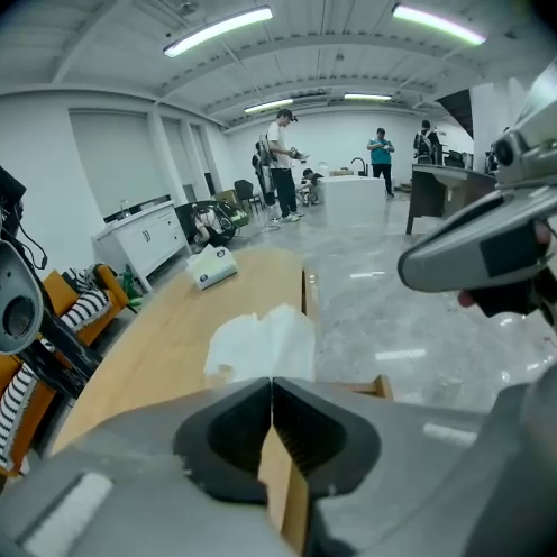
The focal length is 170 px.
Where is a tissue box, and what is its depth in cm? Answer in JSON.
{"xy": [213, 268], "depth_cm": 47.3}
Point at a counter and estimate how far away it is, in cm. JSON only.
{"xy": [363, 192], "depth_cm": 162.2}
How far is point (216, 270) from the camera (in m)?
0.47
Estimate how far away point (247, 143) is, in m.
3.52
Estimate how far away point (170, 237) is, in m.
1.86
